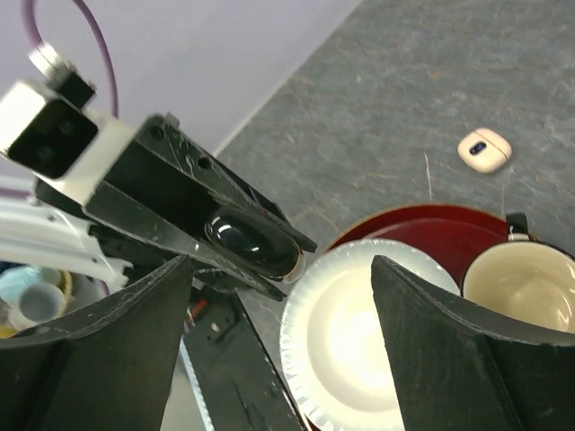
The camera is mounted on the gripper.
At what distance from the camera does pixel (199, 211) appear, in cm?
21.0 cm.
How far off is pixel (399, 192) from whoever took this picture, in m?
0.458 m.
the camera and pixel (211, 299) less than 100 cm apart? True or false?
True.
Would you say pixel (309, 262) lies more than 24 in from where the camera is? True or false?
False.
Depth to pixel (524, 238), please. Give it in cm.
28.8 cm.
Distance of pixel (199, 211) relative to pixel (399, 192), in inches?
12.6 in.
